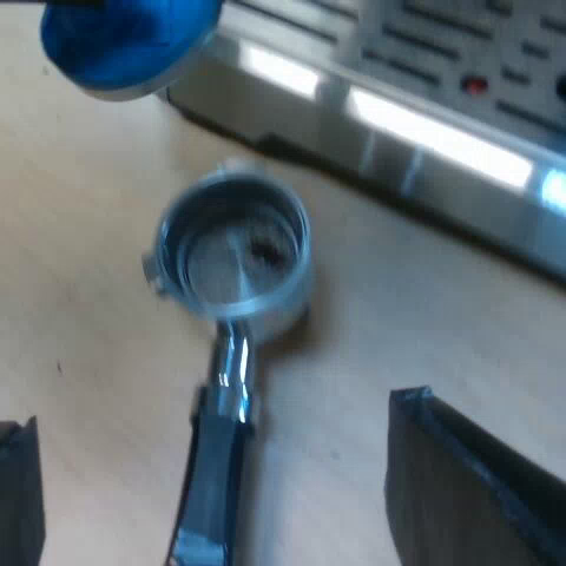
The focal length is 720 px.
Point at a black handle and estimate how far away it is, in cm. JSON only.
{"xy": [205, 525], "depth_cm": 25.4}
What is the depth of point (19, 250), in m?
0.373
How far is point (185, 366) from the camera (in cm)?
32.1
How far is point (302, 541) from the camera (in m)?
0.274
